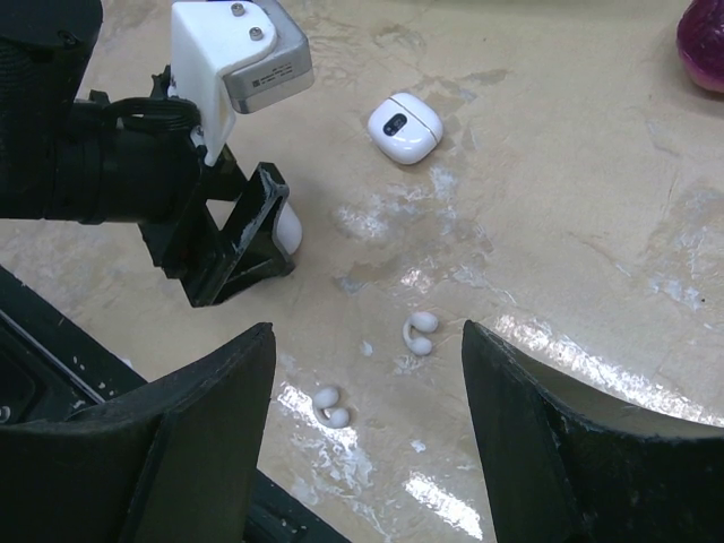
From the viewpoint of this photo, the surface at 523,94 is 0.32 m away.
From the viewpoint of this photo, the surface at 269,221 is 0.25 m away.
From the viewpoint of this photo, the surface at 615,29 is 0.31 m away.
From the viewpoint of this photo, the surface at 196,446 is 0.08 m away.
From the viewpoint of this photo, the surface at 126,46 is 0.47 m away.
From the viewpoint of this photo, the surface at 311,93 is 0.38 m away.
